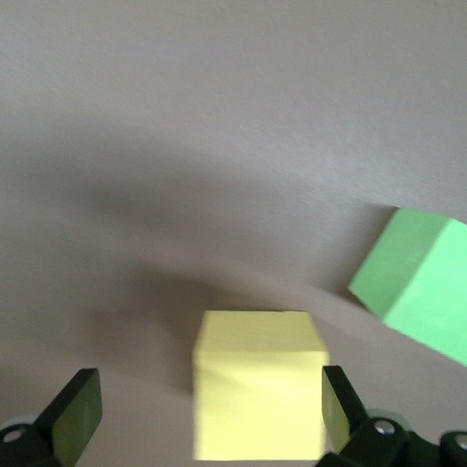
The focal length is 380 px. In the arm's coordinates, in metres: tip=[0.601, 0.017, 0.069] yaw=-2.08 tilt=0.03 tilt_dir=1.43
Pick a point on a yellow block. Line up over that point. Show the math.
Yellow block: pixel (258, 385)
Going straight down, the gripper lands at: (216, 347)
Offset right in the picture ≈ 0.021 m
Offset up in the picture ≈ -0.018 m
Picture right, in the arm's axes = (cos(yaw), sin(yaw)) = (cos(-2.08), sin(-2.08)) = (-0.487, -0.873)
Picture up, in the arm's axes = (-sin(yaw), cos(yaw)) = (0.873, -0.487)
Move = offset right × picture right + offset up × picture up = 0.021 × (-0.487, -0.873) + (-0.018) × (0.873, -0.487) = (-0.026, -0.010) m
New position = tip + move = (0.601, 0.017) + (-0.026, -0.010) = (0.575, 0.007) m
Length of the move = √((-0.026)² + (-0.010)²) = 0.028 m
Already lined up (within 0.02 m)? 0.028 ≥ 0.02, so no
